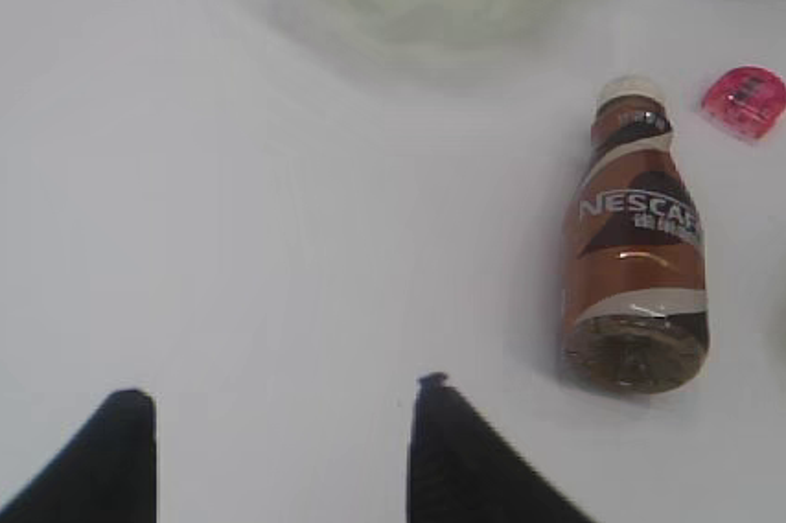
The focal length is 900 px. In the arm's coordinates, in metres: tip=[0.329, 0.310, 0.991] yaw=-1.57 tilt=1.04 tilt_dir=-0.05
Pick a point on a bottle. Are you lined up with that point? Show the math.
Bottle: at (637, 317)
Where the gripper would land if it went straight down: below the image
Offset right in the image ≈ 0.155 m
Offset up in the image ≈ 0.138 m
Image right, in the arm's axes = (cos(yaw), sin(yaw)) = (cos(-1.57), sin(-1.57)) = (0.001, -1.000)
Image up, in the arm's axes = (-sin(yaw), cos(yaw)) = (1.000, 0.001)
Move = offset right × image right + offset up × image up = 0.155 × (0.001, -1.000) + 0.138 × (1.000, 0.001) = (0.138, -0.155) m
Goal = tip + move = (0.329, 0.310) + (0.138, -0.155) = (0.467, 0.155) m
Length of the move = √(0.138² + (-0.155)²) = 0.208 m
Lined up (within 0.02 m)? 0.208 ≥ 0.02, so no
